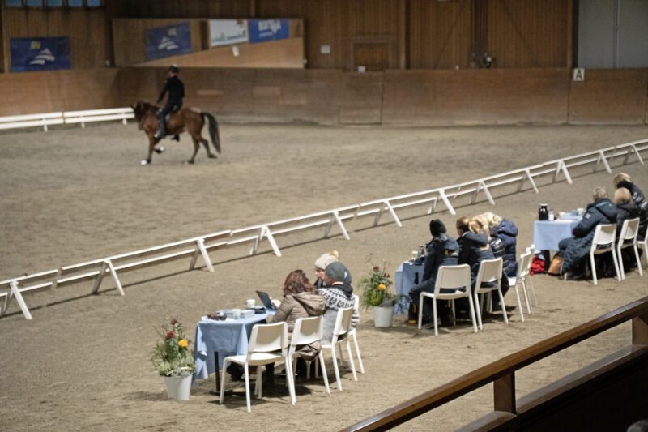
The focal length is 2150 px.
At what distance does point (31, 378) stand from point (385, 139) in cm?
3267

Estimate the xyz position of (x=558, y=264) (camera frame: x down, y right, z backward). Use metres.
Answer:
(0.52, 2.49, -22.84)

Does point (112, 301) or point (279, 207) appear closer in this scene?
point (112, 301)

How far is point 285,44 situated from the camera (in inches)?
2355

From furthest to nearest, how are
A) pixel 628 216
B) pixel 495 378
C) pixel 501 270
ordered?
pixel 628 216 > pixel 501 270 > pixel 495 378

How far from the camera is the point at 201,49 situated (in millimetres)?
60875

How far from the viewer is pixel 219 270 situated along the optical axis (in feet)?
79.8

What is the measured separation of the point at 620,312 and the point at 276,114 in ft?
160

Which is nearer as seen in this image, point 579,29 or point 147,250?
point 147,250

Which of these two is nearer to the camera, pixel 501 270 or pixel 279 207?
pixel 501 270

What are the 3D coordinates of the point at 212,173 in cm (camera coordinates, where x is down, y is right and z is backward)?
(-78, -202, -3909)

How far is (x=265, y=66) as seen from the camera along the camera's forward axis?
59.9m

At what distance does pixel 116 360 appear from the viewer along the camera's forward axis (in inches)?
688

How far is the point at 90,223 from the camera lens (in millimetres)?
29969

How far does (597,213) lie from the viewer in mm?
22016

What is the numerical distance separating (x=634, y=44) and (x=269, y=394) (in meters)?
39.4

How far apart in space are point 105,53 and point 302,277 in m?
48.0

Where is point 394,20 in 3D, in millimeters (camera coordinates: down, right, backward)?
(-5277, 1916, -58156)

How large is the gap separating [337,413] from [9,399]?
2.60 meters

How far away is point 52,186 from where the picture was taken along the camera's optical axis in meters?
36.4

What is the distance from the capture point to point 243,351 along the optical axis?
15.7 m

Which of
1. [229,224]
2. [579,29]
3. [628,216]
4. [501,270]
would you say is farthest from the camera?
[579,29]

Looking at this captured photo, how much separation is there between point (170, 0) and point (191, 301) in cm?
4258
